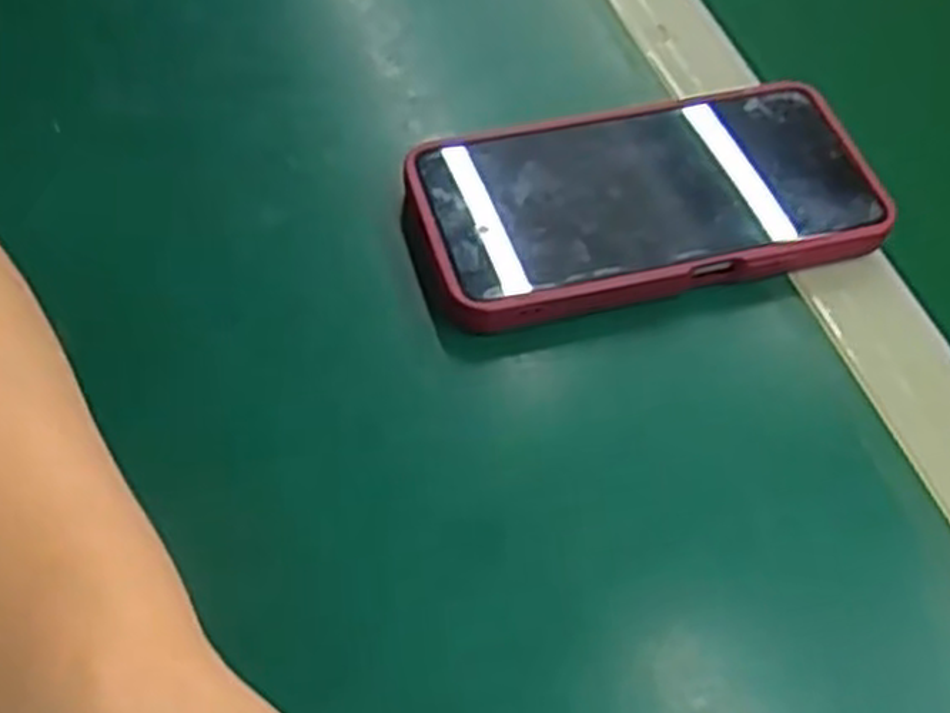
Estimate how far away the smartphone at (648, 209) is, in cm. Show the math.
Opposite edges: (408, 246), (870, 169)
Actual size across the view: about 16.8 cm
Size in the image = sqrt((870 - 408)^2 + (246 - 169)^2) = 468 px
Focal length: about 1020 px
Depth = focal length * actual size / size in the image = 1020 * 16.8 / 468 = 36.6 cm
